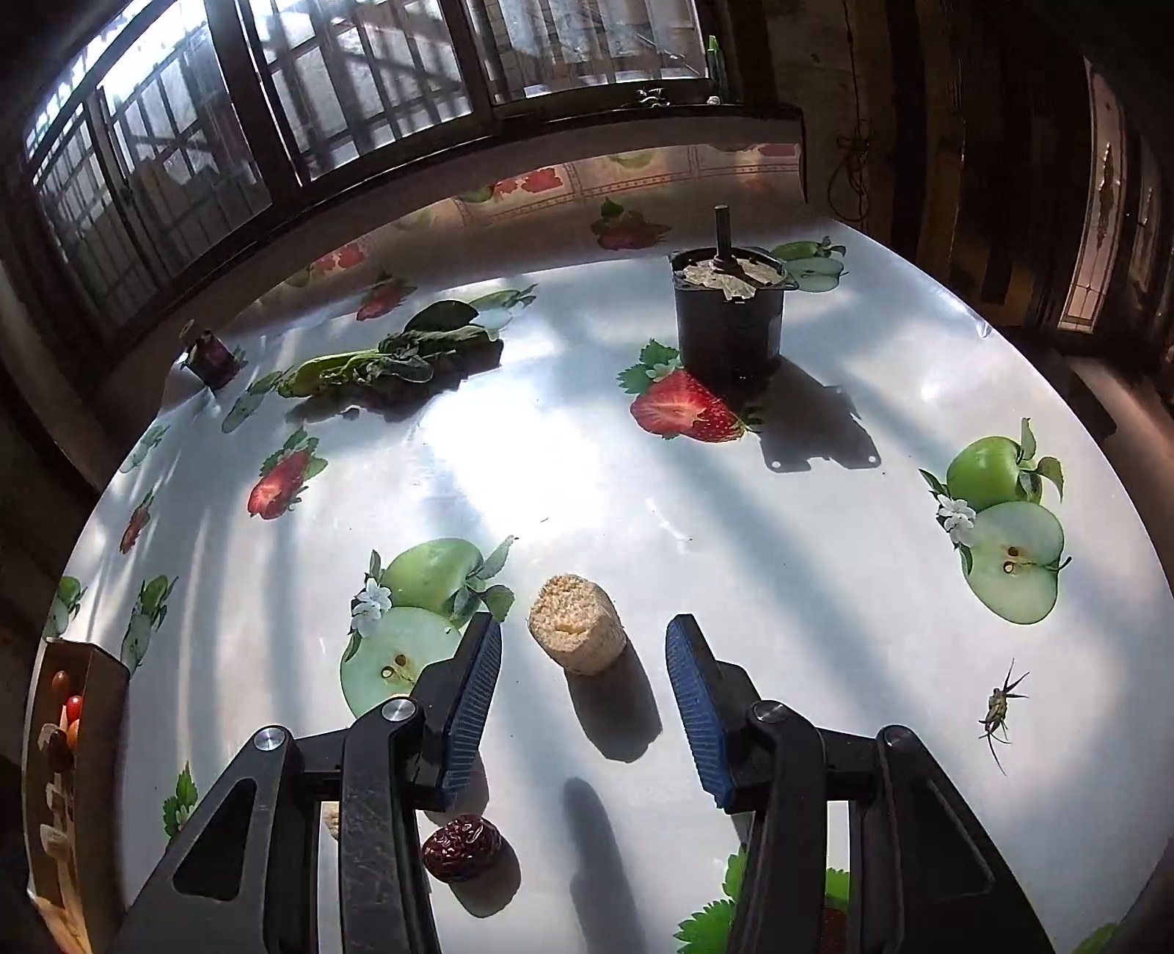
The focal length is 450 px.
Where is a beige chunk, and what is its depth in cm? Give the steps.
Position in the image: (577, 627)
Opposite edges: (545, 650), (608, 597)
Span in pixels = sqrt((608 - 545)^2 + (650 - 597)^2) = 82 px
True span: about 2.4 cm
Distance from the camera = focal length * true span / span in pixels = 450 * 2.4 / 82 = 13.2 cm
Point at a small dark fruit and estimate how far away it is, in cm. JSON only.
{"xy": [462, 849], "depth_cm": 10.2}
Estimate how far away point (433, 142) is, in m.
0.825
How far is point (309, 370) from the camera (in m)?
0.290
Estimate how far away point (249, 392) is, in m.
0.374
